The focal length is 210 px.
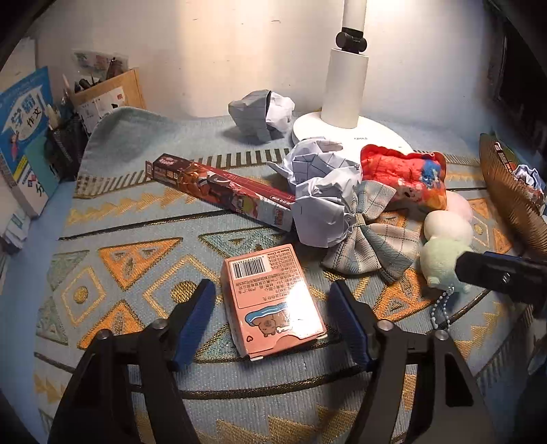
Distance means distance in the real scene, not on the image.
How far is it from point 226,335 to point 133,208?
0.483 feet

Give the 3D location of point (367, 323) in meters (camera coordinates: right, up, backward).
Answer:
(0.040, -0.040, -0.075)

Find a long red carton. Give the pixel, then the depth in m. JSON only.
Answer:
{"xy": [222, 188], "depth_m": 0.157}

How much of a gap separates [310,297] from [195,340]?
0.198 feet

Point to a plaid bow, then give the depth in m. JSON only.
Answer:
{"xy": [369, 246], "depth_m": 0.128}

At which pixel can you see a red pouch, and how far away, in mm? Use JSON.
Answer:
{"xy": [407, 178], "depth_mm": 146}

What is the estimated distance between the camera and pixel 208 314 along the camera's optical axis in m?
0.101

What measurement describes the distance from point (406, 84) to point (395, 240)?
338 mm

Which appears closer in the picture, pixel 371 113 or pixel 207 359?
pixel 207 359

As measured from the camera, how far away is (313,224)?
0.114 meters

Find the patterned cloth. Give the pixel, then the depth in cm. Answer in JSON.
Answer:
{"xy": [120, 260], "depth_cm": 13.5}

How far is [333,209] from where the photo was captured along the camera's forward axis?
0.104 meters

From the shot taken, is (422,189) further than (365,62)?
No

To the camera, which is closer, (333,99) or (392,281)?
(392,281)

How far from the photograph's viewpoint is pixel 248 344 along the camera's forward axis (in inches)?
3.44

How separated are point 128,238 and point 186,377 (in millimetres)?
121

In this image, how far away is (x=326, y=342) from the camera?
10.5 cm

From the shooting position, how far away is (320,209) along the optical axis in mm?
107

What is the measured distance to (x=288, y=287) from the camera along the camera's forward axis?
10.6cm

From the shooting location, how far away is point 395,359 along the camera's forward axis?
5.3 centimetres

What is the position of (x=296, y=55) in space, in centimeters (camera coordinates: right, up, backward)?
(3.6, 24.5, -22.2)

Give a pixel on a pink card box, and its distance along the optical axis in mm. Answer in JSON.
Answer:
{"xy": [270, 301], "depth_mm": 101}

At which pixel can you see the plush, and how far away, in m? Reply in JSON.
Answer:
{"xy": [444, 246], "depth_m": 0.110}
